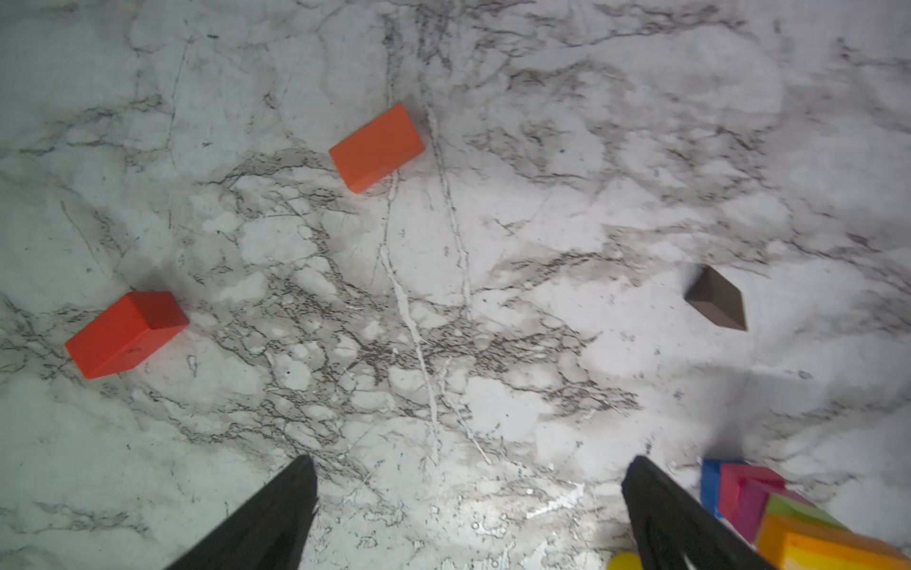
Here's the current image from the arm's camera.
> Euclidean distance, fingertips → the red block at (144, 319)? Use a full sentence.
The straight-line distance between the gripper tips and the red block at (144, 319) is 257 millimeters.
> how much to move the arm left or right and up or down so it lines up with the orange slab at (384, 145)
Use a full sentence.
To point right at the orange slab at (384, 145), I need to shift 55 millimeters to the left and 74 millimeters up.
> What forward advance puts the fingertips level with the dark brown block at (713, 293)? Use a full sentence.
To be level with the dark brown block at (713, 293), the gripper must still advance 117 millimeters.
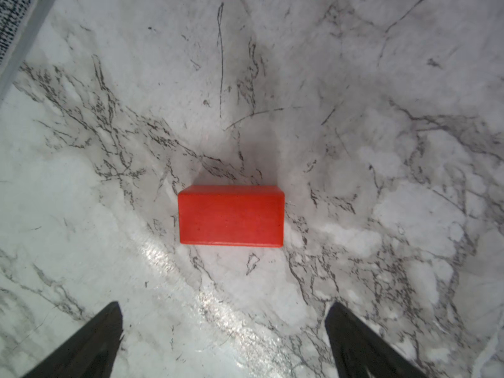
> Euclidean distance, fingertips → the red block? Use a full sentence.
The straight-line distance between the gripper tips and the red block is 48 millimeters.
